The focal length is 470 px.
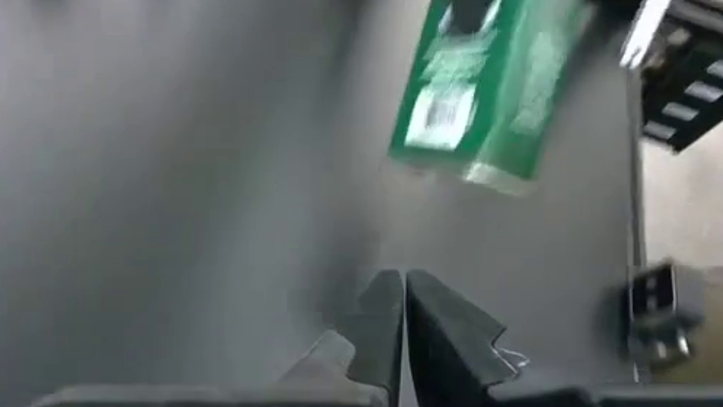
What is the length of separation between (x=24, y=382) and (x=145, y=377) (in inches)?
2.72

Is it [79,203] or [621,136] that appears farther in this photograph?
[621,136]

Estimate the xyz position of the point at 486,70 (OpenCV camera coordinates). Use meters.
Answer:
(0.040, -0.043, 0.153)

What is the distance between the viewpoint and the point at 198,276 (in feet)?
1.10

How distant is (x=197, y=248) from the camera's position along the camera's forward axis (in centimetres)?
34.5

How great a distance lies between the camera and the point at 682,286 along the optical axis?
1.131 feet

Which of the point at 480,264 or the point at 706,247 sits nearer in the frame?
the point at 480,264

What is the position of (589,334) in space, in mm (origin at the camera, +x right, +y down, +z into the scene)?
(180, 104, 371)

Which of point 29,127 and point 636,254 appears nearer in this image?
point 29,127

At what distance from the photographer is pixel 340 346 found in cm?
6.8

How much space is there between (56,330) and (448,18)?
302 millimetres

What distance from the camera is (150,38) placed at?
43.7cm

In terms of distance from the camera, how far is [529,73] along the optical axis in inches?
6.03

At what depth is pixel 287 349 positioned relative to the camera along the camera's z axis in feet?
1.06

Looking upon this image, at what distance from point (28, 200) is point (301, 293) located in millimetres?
209

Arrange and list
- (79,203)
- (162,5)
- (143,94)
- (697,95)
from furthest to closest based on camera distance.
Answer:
(697,95), (162,5), (143,94), (79,203)

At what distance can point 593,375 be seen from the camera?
35.5 cm

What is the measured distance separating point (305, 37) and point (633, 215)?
361 millimetres

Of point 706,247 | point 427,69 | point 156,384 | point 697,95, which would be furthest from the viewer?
point 706,247

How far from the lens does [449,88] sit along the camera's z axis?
0.532ft

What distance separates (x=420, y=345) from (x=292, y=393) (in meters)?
0.06

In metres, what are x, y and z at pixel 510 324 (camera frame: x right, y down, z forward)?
(0.115, 0.093, 0.362)

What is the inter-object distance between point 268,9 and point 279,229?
252 millimetres
